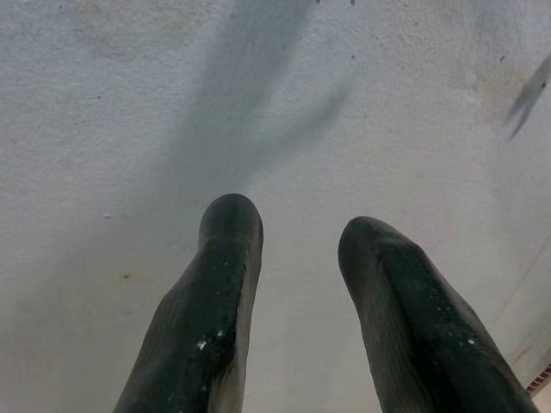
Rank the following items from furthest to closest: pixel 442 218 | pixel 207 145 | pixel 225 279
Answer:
pixel 442 218 > pixel 207 145 > pixel 225 279

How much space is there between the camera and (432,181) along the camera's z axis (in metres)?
0.328

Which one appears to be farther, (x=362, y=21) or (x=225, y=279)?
(x=362, y=21)

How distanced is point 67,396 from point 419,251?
0.365 meters

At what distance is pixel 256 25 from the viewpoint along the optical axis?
0.201 meters

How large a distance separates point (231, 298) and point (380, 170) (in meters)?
0.259

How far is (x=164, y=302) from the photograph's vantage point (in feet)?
0.210

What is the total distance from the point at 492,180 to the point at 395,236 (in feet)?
1.126

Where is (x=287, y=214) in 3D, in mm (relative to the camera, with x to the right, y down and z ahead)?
(8, 5, 289)

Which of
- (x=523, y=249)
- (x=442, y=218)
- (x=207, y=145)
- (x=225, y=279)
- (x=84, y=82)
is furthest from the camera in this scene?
(x=523, y=249)

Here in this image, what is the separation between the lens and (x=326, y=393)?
0.497 metres

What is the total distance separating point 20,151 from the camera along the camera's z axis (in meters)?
0.195

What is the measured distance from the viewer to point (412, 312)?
6.1 cm

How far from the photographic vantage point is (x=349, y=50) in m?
0.228

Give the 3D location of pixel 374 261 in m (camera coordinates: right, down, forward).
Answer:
(0.021, 0.012, 0.077)

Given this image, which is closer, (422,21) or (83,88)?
(83,88)

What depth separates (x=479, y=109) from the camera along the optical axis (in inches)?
11.80

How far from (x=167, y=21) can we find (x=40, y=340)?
255 mm

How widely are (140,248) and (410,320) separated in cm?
23.3

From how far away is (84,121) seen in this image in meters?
0.198

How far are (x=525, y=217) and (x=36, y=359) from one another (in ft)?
1.743

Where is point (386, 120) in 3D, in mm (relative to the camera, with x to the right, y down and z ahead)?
(85, -68, 270)

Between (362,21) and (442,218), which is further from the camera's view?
(442,218)
